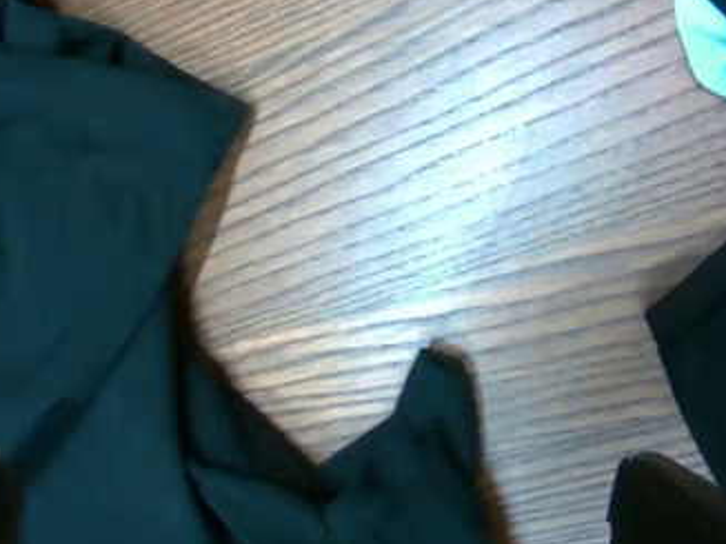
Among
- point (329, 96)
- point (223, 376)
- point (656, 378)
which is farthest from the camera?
point (223, 376)

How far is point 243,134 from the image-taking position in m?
0.324

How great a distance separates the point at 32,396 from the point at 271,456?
123mm

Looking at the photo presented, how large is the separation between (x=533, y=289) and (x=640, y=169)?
0.062 meters

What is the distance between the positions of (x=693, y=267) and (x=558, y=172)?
0.203 ft

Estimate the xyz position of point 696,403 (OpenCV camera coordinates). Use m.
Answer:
(0.124, 0.048, 0.281)

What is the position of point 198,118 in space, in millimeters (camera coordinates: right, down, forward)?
(-72, -67, 306)

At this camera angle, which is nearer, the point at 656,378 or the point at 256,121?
the point at 656,378

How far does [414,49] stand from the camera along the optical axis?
0.989 feet

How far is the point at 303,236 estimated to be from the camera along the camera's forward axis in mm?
322

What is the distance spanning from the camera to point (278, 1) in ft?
1.031

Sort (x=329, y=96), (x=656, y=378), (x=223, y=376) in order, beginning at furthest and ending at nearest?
(x=223, y=376) > (x=329, y=96) > (x=656, y=378)

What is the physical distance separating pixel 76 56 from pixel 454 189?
179 millimetres

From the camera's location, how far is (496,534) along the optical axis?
1.025ft

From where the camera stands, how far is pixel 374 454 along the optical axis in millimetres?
318

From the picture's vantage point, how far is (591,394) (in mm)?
297

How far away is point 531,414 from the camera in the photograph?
304 mm

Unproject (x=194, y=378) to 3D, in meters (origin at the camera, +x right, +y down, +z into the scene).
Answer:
(-0.079, 0.049, 0.335)

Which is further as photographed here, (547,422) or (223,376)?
(223,376)

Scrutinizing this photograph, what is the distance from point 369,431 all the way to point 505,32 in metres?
0.179

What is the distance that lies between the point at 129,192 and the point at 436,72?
14.3 cm

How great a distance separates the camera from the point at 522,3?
0.947ft

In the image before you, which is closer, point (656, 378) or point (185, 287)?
point (656, 378)
